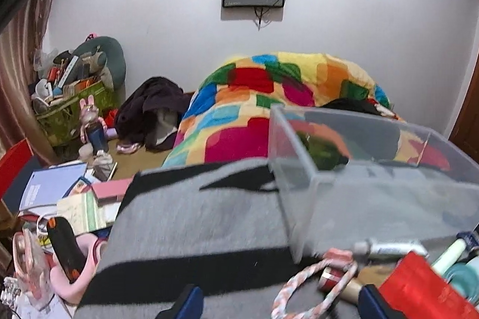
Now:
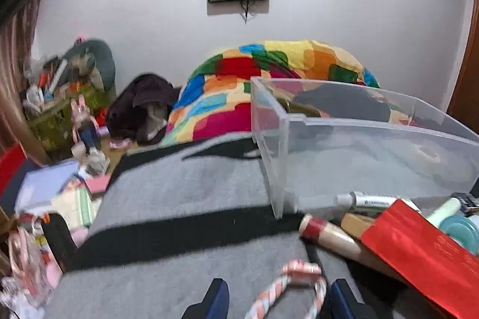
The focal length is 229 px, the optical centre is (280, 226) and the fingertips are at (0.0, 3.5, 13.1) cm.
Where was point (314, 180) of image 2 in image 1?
[333, 225]
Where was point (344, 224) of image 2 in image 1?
[361, 276]
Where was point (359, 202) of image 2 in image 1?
[373, 250]
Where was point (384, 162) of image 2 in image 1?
[397, 201]
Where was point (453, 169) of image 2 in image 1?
[461, 206]
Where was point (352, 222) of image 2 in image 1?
[367, 276]
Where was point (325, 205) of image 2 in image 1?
[342, 248]
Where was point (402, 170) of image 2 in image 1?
[414, 208]
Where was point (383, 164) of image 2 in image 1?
[396, 203]
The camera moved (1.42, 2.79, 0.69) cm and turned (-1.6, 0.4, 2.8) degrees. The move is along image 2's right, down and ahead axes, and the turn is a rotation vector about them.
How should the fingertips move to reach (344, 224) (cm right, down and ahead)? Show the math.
In image 1: (361, 276)
Lens distortion: small
With the camera's turn undone = (361, 276) rotated by (1.6, -0.4, -2.8) degrees = (361, 265)
Parallax in y = 265 - 224 = 41 px
Pixels from centre = 265 - 226 = 39 px
Depth = (focal length × move down - pixels from centre × move ahead) / parallax = (229 × 2.79 - 39 × 0.69) / 41 = (638.91 - 26.91) / 41 = 612 / 41 = 14.9 cm
Right of the camera = (x - centre x) × depth / focal length = (344 - 280) × 14.9 / 229 = 4.2 cm
Down from the camera = (y - centre y) × depth / focal length = (224 - 226) × 14.9 / 229 = -0.1 cm
Offset = (right, down, depth) - fingertips = (4.2, -0.1, 14.9) - (0.0, 3.5, 13.1) = (4.2, -3.6, 1.8) cm
Between the fingers? no
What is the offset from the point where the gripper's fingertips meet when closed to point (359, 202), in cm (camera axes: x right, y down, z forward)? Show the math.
In image 1: (373, 250)
Lens distortion: small
With the camera's turn undone = (373, 250) rotated by (1.6, -0.4, -2.8) degrees = (372, 239)
Parallax in y = 239 - 202 = 37 px
Pixels from centre = 239 - 226 = 13 px
Depth = (focal length × move down - pixels from centre × move ahead) / parallax = (229 × 2.79 - 13 × 0.69) / 37 = (638.91 - 8.97) / 37 = 629.94 / 37 = 17.0 cm
Right of the camera ≈ 6.1 cm
Down from the camera ≈ -1.9 cm
Offset = (right, down, depth) - fingertips = (6.1, -1.9, 17.0) - (0.0, 3.5, 13.1) = (6.1, -5.4, 3.9) cm
Between the fingers? no
